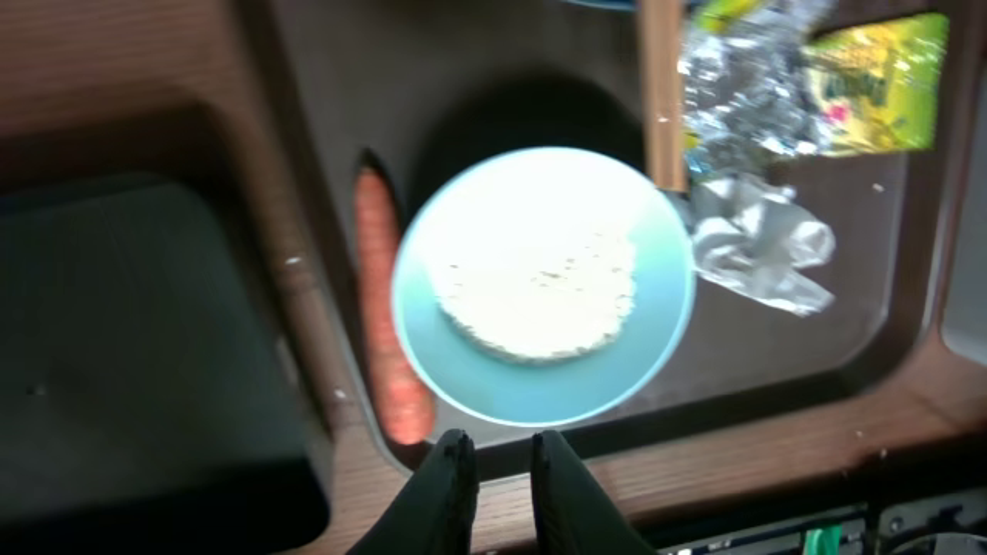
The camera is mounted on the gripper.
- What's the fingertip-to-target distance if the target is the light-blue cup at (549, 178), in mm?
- I'd put it at 150 mm.
